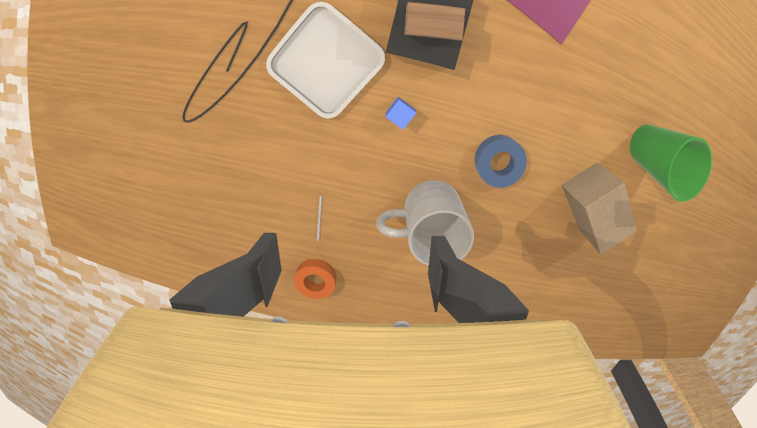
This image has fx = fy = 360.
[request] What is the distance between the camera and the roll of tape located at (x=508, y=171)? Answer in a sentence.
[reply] The distance between the lens and the roll of tape located at (x=508, y=171) is 43.0cm.
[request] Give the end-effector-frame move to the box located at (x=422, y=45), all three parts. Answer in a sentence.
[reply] The fingertips will meet the box located at (x=422, y=45) after a gripper-frame move of 5.6cm right, 8.9cm up and 26.2cm forward.
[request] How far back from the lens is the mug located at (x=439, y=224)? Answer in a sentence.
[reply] The estimated depth of the mug located at (x=439, y=224) from the camera is 47.8cm.
